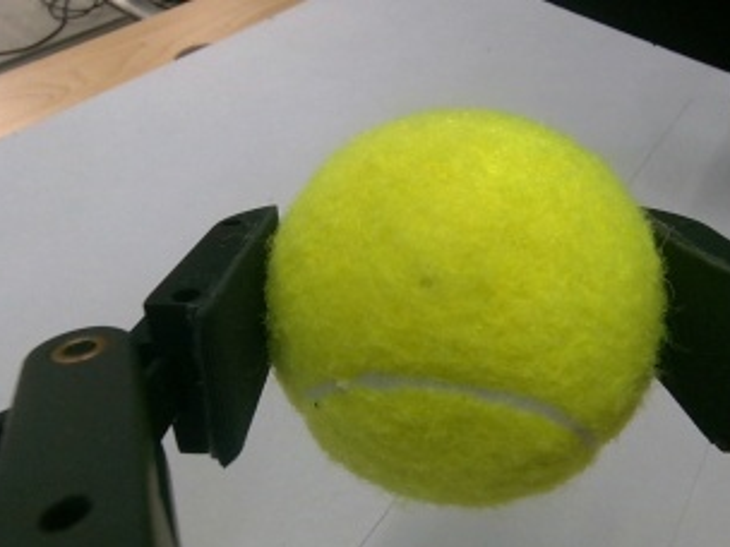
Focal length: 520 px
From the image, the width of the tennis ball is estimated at 2.1 inches.
